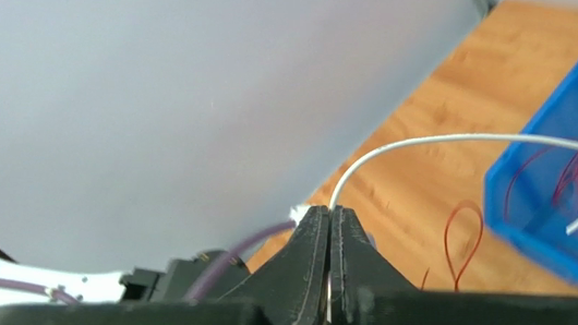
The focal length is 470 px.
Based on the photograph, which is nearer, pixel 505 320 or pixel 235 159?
pixel 505 320

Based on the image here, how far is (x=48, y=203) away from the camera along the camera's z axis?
780 millimetres

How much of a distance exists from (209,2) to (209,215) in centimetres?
37.8

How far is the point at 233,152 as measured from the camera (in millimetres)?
850

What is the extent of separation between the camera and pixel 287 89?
2.741 ft

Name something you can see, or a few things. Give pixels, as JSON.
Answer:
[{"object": "white cable", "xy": [481, 137]}]

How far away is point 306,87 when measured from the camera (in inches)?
33.29

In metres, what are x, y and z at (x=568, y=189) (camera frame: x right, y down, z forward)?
(0.347, 0.033, 0.552)

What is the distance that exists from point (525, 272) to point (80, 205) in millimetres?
677

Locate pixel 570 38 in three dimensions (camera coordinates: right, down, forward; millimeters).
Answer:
(441, -194, 694)

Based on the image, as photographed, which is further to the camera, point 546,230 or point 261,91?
point 261,91

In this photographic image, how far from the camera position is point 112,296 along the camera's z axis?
1.354ft

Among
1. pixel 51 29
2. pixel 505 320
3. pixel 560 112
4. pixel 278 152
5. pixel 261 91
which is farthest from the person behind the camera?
pixel 278 152

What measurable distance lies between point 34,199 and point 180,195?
223mm

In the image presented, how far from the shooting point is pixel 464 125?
0.731 metres

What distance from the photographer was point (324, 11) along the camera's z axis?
801 mm

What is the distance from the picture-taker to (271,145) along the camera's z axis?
86.8 centimetres
